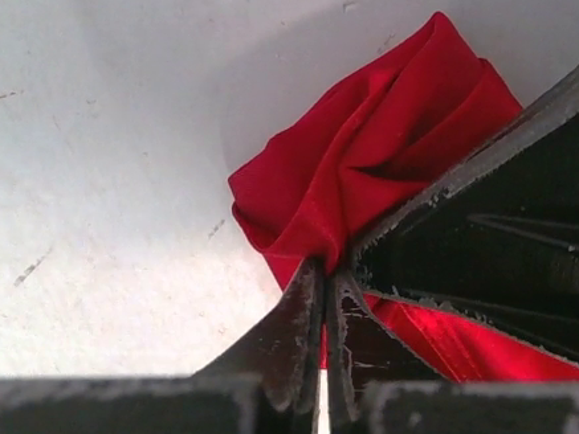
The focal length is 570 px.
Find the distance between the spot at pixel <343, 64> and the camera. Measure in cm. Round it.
15
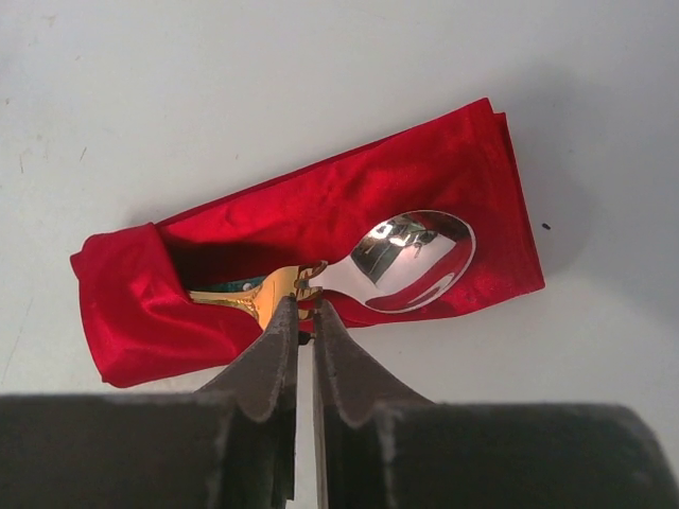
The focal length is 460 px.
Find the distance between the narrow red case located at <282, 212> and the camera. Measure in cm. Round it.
21
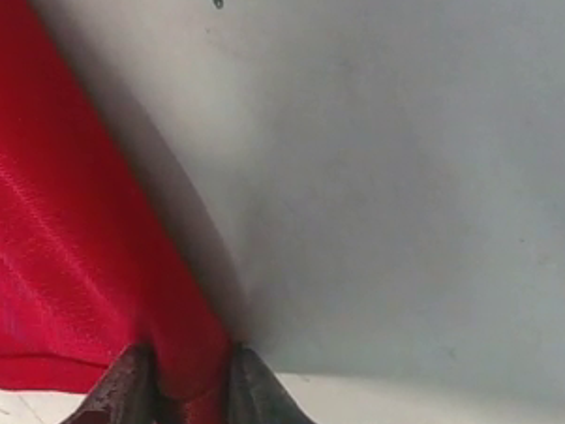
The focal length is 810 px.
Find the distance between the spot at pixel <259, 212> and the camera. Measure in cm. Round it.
12
